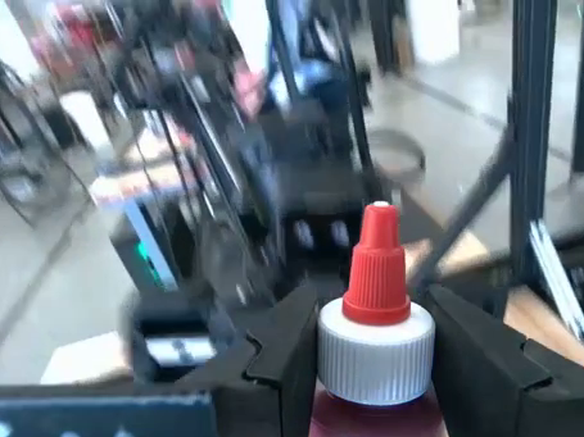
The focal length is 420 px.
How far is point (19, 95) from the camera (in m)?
3.994
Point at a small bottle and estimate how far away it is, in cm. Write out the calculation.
Position in the image: (377, 423)
Endpoints: (318, 331), (434, 331)
Size in the image = 434 − 318 = 116 px
Physical size ≈ 2.4 cm
Distance from the camera = focal length × physical size / size in the image = 420 × 2.4 / 116 = 8.7 cm
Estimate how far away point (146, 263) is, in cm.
180.9
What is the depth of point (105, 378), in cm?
61.0
